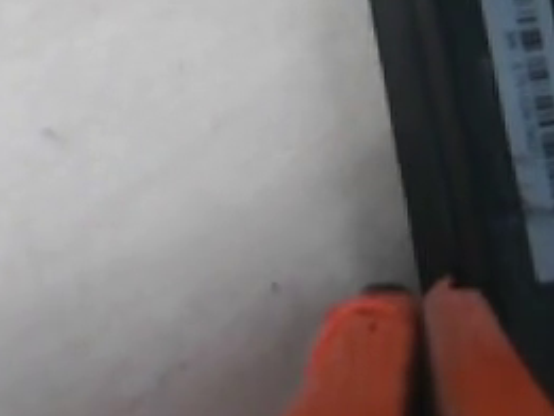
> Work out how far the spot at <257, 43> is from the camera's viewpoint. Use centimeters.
13.8 cm.
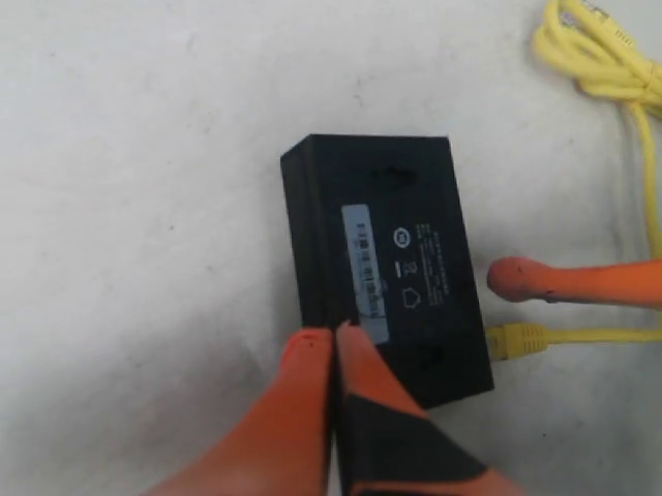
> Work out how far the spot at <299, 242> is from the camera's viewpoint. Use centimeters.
15.6 cm.
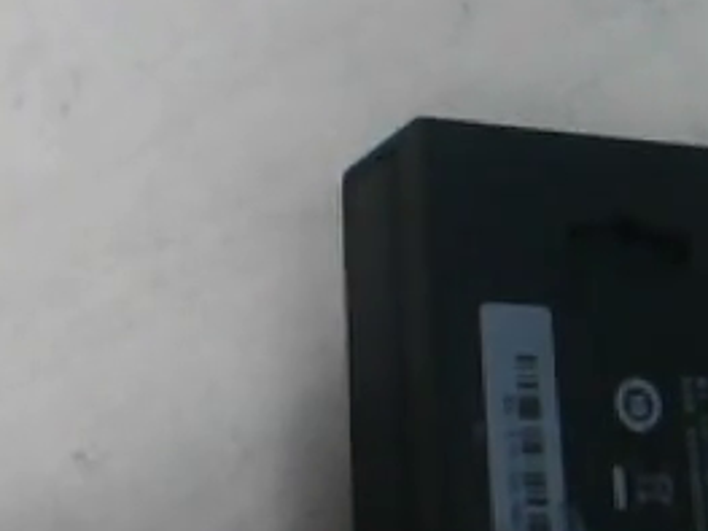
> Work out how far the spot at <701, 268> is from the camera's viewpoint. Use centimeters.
15.9 cm.
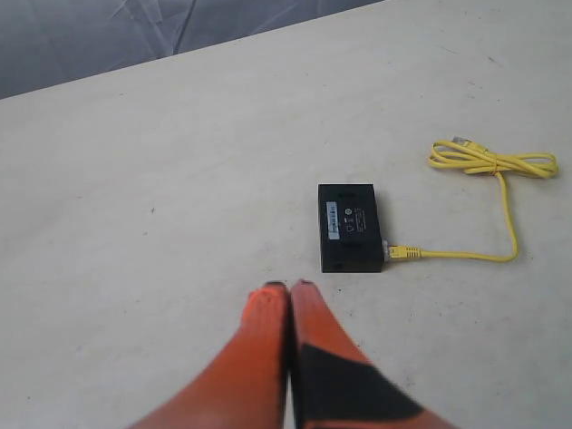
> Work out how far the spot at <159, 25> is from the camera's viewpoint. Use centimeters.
65.3 cm.
